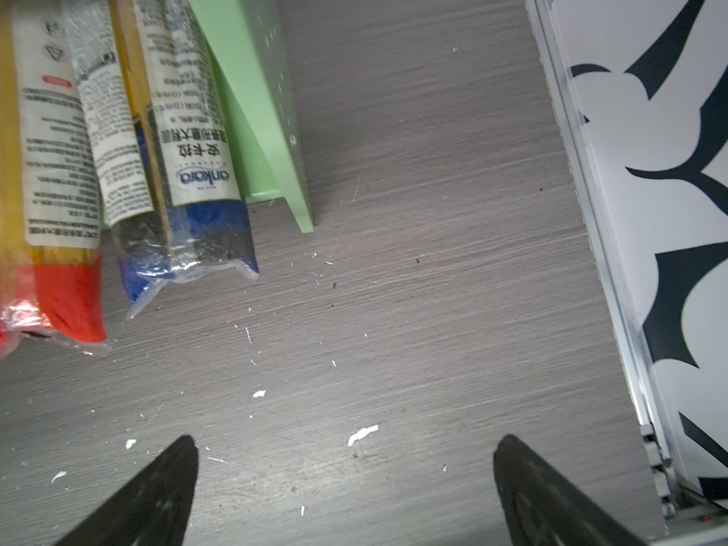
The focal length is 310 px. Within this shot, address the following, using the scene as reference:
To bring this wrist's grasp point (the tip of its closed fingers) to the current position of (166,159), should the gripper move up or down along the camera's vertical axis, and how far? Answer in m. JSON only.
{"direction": "up", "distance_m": 0.112}

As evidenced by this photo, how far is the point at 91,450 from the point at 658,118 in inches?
25.57

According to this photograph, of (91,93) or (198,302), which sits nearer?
(91,93)

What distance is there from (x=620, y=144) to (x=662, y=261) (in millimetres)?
131

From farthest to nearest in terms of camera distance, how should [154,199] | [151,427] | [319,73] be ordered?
[319,73] → [151,427] → [154,199]

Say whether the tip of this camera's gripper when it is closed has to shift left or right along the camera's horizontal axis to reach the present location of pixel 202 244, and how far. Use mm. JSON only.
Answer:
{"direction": "left", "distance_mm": 87}

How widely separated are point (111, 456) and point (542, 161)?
0.540 m

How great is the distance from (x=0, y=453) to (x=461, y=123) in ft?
1.908

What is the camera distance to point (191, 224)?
17.0cm

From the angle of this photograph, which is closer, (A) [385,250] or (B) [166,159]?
(B) [166,159]

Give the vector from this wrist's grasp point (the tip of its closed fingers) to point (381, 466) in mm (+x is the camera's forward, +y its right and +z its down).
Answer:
(214, 23, 131)

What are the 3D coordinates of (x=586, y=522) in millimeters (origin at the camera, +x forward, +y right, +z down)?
(63, 44, 46)

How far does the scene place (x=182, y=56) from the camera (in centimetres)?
18.1

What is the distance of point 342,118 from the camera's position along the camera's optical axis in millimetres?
342

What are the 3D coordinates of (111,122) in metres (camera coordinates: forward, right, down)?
(0.167, -0.144, -0.080)

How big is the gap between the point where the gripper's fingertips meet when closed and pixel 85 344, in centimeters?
18.7

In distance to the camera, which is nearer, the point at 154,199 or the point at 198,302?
the point at 154,199

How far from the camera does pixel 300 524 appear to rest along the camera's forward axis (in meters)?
0.298

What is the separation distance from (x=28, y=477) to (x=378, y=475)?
0.351 m

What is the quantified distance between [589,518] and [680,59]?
1.336ft

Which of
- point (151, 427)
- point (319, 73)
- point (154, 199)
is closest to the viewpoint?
point (154, 199)

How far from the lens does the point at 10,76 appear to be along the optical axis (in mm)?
175

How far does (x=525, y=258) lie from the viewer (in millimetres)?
339

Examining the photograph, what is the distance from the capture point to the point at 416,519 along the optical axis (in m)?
0.305

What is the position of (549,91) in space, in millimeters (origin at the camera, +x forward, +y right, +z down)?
(361, 210, -194)

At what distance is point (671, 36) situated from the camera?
30.0 centimetres

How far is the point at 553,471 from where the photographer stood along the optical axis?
0.077 metres
